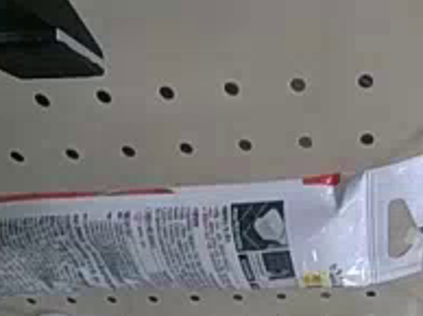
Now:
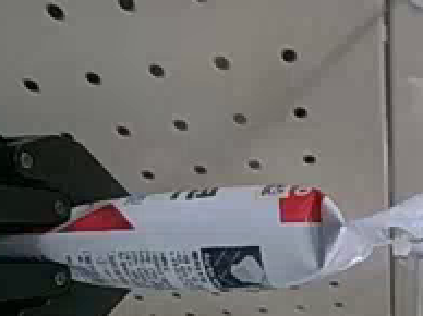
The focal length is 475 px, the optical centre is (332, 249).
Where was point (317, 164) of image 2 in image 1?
hidden
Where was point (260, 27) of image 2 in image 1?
[346, 114]
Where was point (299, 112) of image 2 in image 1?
hidden
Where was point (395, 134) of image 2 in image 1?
out of view
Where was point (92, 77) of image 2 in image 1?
[186, 147]
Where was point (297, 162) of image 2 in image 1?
hidden
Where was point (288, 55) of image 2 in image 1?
[367, 139]
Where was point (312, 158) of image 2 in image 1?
hidden
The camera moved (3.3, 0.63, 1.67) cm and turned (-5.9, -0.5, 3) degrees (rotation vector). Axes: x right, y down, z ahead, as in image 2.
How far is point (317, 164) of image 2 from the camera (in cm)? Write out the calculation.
Same point in image 1: hidden, so can't triangulate
Depth ≈ 24.5 cm
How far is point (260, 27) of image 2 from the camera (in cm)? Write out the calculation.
Same point in image 1: (346, 114)
Lens distortion: small
Corrected for the turn = (346, 114) rotated by (5.9, 0.5, -3) degrees = (342, 59)
Parallax in x = 342 - 260 = 82 px
Pixels from centre = 342 - 332 = 10 px
Depth = (focal length · move right - pixels from centre · move ahead) / parallax = (475 · 3.3 - 10 · 1.67) / 82 = (1567.5 - 16.7) / 82 = 1550.8 / 82 = 18.9 cm
